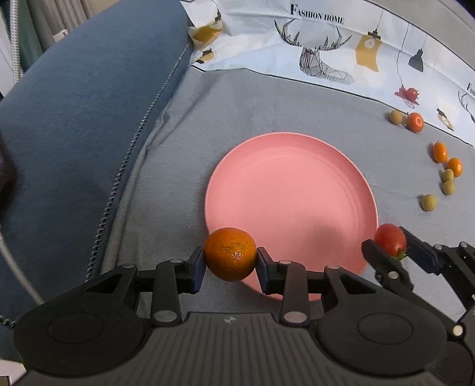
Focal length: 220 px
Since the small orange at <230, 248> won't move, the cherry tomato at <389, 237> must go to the left in the image to meet it.
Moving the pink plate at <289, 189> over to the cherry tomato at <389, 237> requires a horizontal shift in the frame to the right.
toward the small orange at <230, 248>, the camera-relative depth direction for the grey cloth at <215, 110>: closer
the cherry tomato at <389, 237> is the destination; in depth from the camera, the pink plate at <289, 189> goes closer
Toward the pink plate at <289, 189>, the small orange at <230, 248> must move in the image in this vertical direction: up.
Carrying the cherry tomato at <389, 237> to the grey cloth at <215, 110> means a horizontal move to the left in the frame.
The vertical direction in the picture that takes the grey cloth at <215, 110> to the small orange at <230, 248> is down.
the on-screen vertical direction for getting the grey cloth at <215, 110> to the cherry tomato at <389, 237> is down
